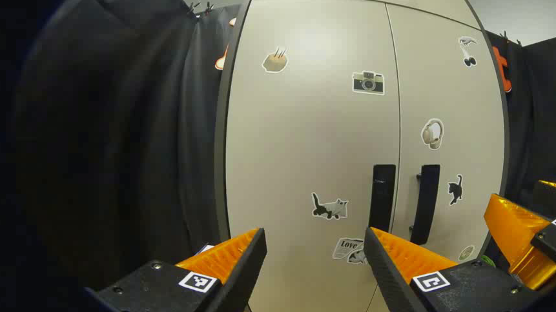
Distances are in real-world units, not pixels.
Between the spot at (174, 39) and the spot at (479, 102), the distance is 33.5 in.
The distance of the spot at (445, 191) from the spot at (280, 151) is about 10.2 in.
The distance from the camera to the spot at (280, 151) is 10.5 in.
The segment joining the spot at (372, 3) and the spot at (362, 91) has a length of 7.7 in.
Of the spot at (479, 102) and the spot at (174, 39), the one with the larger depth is the spot at (174, 39).
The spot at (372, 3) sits 8.8 in from the camera.
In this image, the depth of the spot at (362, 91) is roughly 9.6 in.
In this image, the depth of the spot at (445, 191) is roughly 9.2 in.
